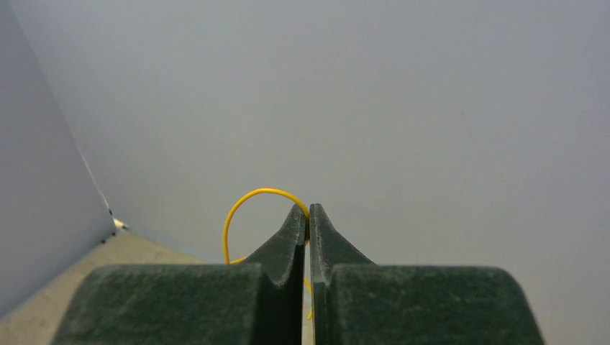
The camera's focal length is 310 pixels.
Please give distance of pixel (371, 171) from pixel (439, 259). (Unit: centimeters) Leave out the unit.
16.8
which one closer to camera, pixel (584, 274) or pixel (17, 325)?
pixel (584, 274)
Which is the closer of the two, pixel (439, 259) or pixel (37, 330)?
pixel (439, 259)
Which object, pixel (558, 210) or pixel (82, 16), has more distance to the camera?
pixel (82, 16)
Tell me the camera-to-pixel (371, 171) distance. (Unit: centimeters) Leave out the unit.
41.4
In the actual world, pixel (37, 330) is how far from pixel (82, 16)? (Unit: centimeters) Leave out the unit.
56.7
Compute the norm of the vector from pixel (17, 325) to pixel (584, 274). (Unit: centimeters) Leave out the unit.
92.8
